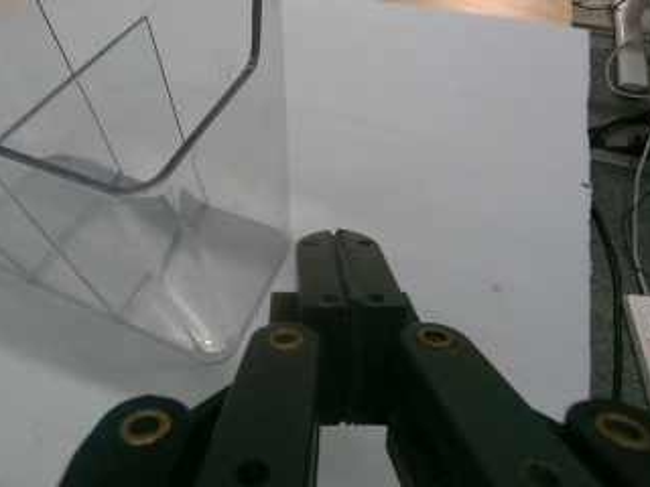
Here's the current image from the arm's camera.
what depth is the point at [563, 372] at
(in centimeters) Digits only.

15.1

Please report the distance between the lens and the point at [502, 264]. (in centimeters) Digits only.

17.3

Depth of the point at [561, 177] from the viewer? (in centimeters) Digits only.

20.1

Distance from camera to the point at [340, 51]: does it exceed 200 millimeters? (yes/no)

yes

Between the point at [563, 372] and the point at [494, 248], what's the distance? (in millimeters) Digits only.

50

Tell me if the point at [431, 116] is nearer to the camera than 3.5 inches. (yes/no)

no

